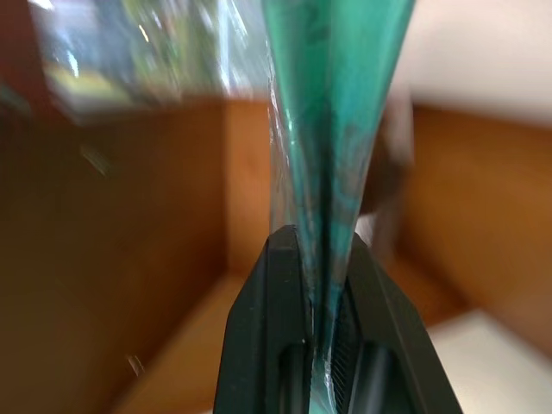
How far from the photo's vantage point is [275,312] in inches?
2.44

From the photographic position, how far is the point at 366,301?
0.064 metres

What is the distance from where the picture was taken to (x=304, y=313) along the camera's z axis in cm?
6.2

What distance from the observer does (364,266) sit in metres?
0.069

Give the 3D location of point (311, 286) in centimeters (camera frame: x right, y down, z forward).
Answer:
(0.7, 1.6, 7.0)

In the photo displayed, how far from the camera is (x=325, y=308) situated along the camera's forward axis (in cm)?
7.0

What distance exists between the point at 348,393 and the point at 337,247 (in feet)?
0.095

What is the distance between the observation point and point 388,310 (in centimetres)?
6.4

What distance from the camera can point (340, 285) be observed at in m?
0.069

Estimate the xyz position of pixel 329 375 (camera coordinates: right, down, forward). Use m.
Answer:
(0.012, 0.037, 0.075)

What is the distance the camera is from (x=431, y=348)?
61 mm

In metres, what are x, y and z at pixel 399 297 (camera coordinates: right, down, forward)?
(0.024, 0.017, 0.066)

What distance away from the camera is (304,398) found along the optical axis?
6.4 cm
